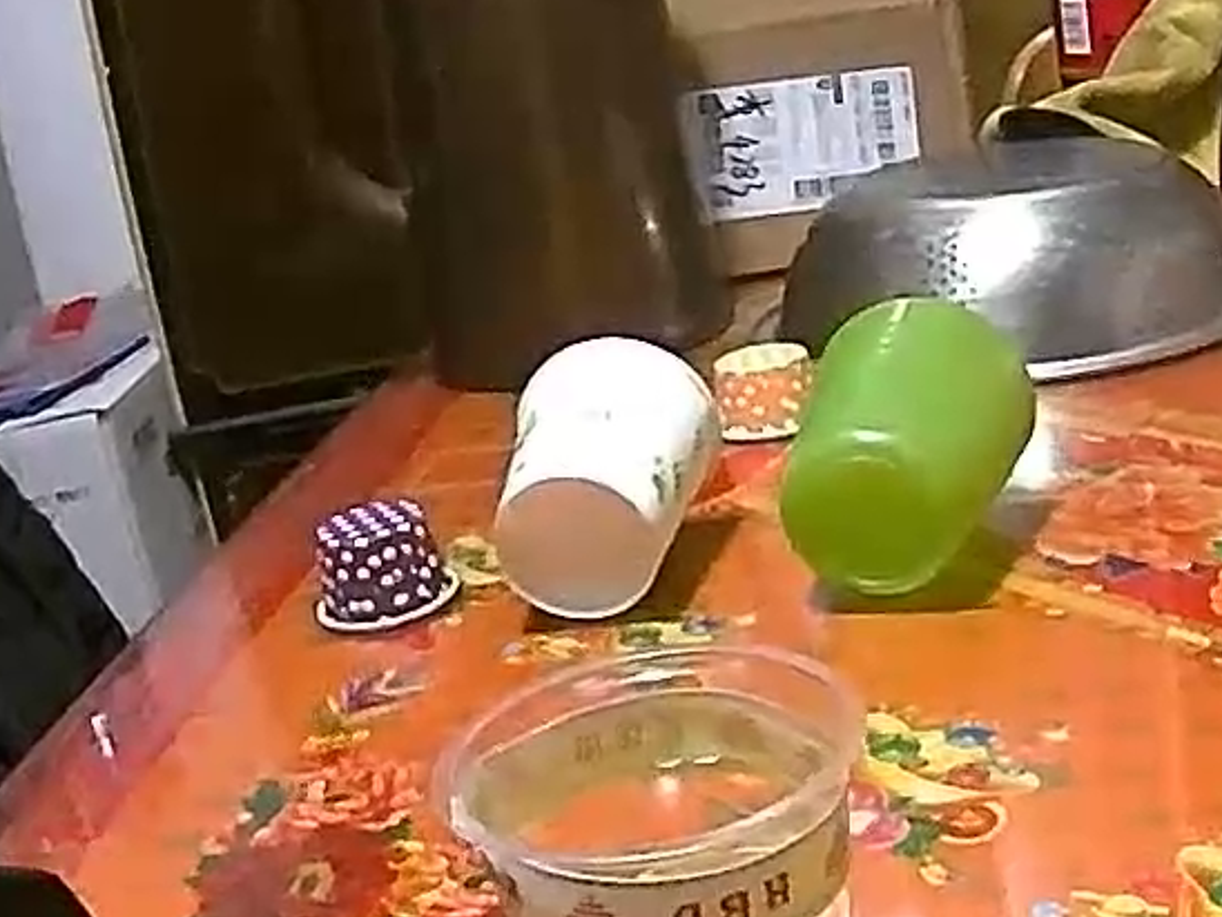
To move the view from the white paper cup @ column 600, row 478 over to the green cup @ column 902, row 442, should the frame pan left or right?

Right.

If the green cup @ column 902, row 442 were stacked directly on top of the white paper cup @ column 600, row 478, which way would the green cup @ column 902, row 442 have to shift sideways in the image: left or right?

Left.

